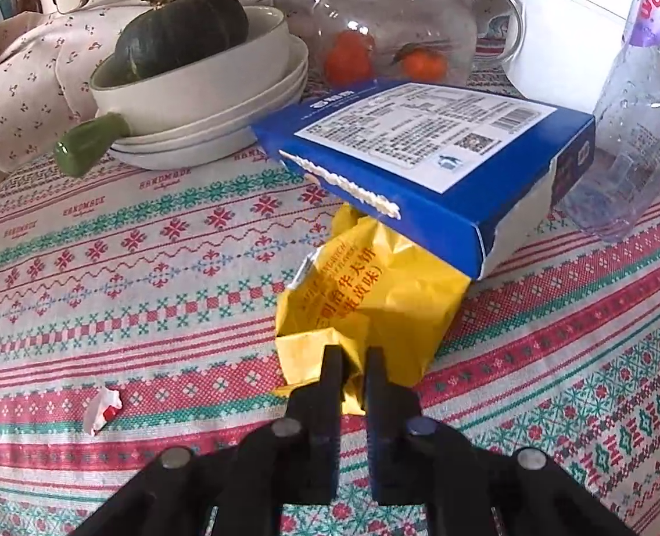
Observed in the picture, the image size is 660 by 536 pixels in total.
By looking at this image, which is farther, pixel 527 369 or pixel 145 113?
pixel 145 113

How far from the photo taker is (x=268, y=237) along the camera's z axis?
18.9cm

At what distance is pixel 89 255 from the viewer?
0.188 meters

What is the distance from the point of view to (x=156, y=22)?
172 millimetres

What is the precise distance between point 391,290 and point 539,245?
10.6 centimetres

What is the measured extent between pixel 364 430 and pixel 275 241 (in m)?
0.105

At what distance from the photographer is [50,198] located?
222 millimetres

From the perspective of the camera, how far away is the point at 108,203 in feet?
0.701

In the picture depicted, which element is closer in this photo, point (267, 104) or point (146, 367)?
point (146, 367)

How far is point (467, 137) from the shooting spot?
0.114m

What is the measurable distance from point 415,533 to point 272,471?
85mm

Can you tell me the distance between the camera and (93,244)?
0.193 m

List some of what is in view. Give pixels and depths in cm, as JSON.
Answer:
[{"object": "green squash", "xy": [181, 31], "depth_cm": 17.5}, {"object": "small red-and-white scrap", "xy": [104, 408], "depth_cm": 13.5}, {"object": "blue carton", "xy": [427, 147], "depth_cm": 11.7}, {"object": "patterned tablecloth", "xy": [136, 263], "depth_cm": 18.3}, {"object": "crumpled yellow snack wrapper", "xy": [374, 302], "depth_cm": 13.6}]

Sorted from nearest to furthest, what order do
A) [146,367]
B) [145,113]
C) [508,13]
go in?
[146,367] < [145,113] < [508,13]

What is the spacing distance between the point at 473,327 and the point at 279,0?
290 millimetres

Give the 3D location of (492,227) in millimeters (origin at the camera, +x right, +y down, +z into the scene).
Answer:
(43, -11, 88)

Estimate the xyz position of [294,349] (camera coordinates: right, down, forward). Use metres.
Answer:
(-0.013, 0.029, 0.124)

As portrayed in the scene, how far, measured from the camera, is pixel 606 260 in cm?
16.9
